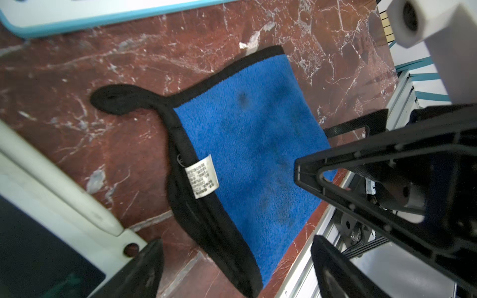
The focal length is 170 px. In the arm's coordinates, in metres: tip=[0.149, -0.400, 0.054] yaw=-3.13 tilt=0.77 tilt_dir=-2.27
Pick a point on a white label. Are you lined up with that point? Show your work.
White label: pixel (201, 172)
Going straight down, the gripper lands at: (220, 229)
Offset right in the image ≈ -0.014 m
Offset up in the image ≈ 0.036 m
Image right, in the arm's axes = (cos(yaw), sin(yaw)) = (cos(-3.13), sin(-3.13)) = (-1.000, -0.012)
Image up, in the arm's axes = (-sin(yaw), cos(yaw)) = (0.012, -1.000)
Move = offset right × image right + offset up × image up = -0.014 × (-1.000, -0.012) + 0.036 × (0.012, -1.000) = (0.014, -0.036) m
New position = tip + move = (0.149, -0.400) + (0.014, -0.036) = (0.163, -0.436) m
Distance to move = √(0.014² + (-0.036)²) = 0.039 m
Lined up (within 0.02 m)? 0.039 ≥ 0.02, so no
